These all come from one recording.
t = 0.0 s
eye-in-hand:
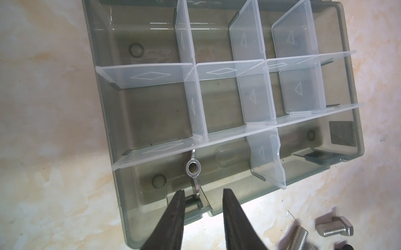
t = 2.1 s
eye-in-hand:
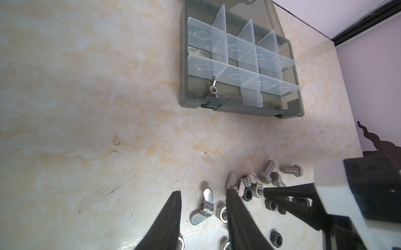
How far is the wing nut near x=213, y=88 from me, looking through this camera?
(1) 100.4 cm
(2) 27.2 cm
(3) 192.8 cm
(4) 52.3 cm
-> (2) 27.2 cm
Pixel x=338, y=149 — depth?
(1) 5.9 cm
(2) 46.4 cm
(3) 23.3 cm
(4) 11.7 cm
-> (2) 46.4 cm
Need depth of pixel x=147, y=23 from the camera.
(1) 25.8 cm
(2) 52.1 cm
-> (1) 25.8 cm
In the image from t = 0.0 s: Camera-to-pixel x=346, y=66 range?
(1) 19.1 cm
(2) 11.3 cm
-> (1) 19.1 cm
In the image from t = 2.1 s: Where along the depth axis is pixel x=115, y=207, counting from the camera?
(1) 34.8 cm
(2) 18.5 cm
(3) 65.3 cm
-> (2) 18.5 cm
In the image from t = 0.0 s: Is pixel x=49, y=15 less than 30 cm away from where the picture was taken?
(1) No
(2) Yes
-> (2) Yes
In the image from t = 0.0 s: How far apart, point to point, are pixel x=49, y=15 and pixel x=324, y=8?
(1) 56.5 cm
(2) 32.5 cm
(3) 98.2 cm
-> (2) 32.5 cm
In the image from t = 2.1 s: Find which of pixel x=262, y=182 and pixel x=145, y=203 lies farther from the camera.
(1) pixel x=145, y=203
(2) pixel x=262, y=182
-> (2) pixel x=262, y=182
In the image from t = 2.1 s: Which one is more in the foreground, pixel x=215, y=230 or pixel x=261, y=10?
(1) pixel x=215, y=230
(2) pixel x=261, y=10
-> (1) pixel x=215, y=230
